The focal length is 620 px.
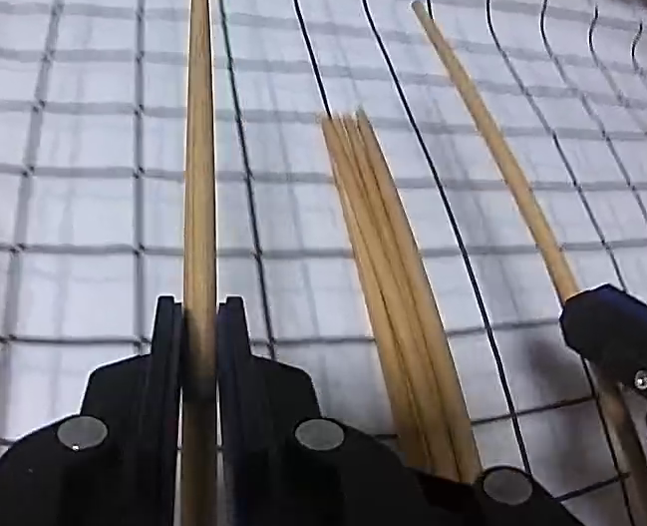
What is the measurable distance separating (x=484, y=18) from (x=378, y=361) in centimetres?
27.1

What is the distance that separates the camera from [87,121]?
0.827 ft

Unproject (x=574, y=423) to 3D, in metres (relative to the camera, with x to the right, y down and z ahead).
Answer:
(0.107, 0.070, 0.238)

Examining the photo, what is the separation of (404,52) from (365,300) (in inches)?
6.96

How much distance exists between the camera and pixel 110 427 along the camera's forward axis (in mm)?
82

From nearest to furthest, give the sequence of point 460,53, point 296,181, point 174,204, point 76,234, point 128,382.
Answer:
point 128,382 → point 76,234 → point 174,204 → point 296,181 → point 460,53

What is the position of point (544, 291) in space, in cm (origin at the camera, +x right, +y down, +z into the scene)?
(10.3, 1.6, 27.2)

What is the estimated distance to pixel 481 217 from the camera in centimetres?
28.8

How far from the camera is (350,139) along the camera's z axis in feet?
0.944

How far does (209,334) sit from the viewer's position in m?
0.121

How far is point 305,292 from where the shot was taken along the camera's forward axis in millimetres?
237

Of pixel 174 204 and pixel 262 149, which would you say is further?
pixel 262 149

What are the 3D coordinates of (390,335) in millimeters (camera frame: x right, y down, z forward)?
(26, 28, 234)

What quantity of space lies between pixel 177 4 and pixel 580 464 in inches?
12.10

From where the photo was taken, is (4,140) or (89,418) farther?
(4,140)

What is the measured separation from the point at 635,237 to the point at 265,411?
0.290 metres

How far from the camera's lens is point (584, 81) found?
38.9cm

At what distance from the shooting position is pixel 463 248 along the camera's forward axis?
0.899 feet

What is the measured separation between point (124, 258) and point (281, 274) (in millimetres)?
61

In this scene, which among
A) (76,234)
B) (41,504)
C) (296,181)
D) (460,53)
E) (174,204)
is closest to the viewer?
(41,504)

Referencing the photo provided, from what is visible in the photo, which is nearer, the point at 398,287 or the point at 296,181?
the point at 398,287

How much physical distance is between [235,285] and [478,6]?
277 mm

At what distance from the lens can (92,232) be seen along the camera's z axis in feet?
0.733
